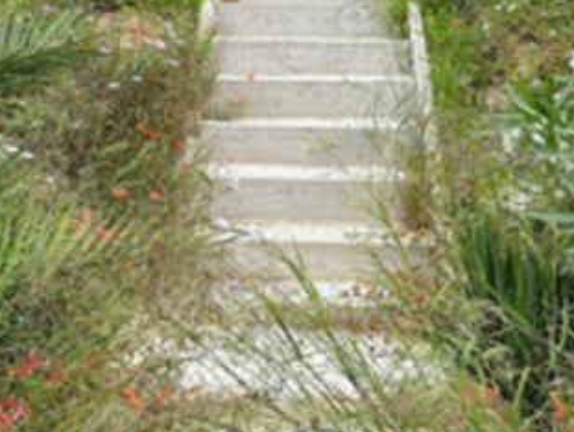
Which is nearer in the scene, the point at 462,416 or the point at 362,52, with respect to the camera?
the point at 462,416

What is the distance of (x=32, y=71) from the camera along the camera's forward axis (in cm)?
340

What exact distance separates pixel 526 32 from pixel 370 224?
6.51 ft

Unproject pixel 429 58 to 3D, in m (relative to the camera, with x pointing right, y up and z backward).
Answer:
(0.82, 0.90, -6.57)

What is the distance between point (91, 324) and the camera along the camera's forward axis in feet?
10.3

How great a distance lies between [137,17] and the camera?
274 inches

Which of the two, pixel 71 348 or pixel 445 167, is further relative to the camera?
pixel 445 167

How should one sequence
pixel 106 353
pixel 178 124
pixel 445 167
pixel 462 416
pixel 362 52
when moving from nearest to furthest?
pixel 462 416
pixel 106 353
pixel 445 167
pixel 178 124
pixel 362 52

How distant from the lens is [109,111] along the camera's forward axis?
5.59m

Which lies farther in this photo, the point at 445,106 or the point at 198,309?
the point at 445,106

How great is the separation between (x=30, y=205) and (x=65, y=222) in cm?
31

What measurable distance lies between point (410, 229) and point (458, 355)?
2060 mm

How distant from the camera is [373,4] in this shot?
762 centimetres

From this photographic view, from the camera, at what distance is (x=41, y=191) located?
4383 millimetres

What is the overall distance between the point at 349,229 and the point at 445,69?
1.29 meters

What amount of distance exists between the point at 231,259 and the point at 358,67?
2.56 m

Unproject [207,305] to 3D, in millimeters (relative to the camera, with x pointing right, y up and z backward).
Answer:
(-219, -247, -3152)

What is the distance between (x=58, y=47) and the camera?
3457 millimetres

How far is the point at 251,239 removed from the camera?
209 inches

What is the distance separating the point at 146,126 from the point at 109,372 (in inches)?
116

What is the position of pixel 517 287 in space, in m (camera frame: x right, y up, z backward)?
(0.68, -0.21, -3.35)

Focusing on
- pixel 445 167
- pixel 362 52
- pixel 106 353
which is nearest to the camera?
pixel 106 353

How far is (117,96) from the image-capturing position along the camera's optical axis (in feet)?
18.6
